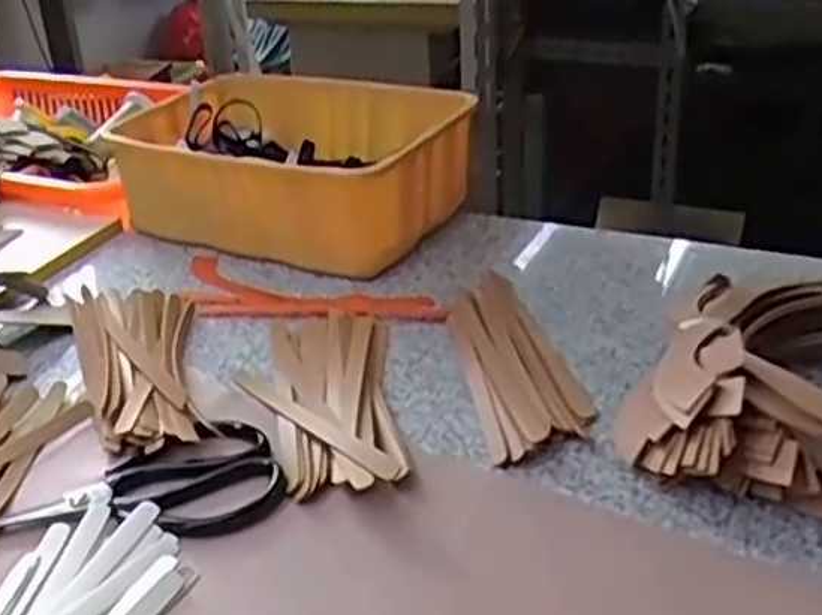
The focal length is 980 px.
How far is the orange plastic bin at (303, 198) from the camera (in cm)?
93.2
